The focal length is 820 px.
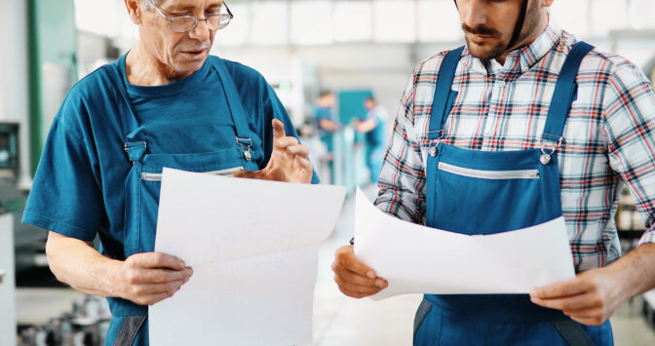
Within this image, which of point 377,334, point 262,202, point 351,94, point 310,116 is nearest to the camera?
point 262,202

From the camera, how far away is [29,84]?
282 inches

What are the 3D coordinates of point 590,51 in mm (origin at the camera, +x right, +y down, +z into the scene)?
(472, -220, 1518)

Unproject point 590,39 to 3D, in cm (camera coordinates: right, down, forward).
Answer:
(524, -267, 1684)

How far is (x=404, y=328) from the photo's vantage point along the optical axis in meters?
6.09

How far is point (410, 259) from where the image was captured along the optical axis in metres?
1.37

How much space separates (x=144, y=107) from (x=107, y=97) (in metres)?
0.07

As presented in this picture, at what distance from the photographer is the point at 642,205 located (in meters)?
1.47

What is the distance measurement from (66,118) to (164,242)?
367mm

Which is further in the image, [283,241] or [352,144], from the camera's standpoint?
[352,144]

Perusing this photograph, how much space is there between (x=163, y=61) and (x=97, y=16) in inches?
550

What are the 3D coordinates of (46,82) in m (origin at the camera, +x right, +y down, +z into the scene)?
(-2.58, -0.83, 7.40)

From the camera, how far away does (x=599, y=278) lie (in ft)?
4.28

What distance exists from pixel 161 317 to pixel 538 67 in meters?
0.82

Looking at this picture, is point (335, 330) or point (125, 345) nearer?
point (125, 345)

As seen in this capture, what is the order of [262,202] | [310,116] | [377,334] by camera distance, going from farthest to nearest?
1. [310,116]
2. [377,334]
3. [262,202]

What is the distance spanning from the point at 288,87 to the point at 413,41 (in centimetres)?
512

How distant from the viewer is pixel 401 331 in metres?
6.00

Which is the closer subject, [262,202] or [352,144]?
[262,202]

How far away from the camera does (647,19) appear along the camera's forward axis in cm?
1713

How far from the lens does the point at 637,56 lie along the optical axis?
50.7ft

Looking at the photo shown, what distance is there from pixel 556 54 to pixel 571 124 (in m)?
0.15

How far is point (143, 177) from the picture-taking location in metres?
1.51
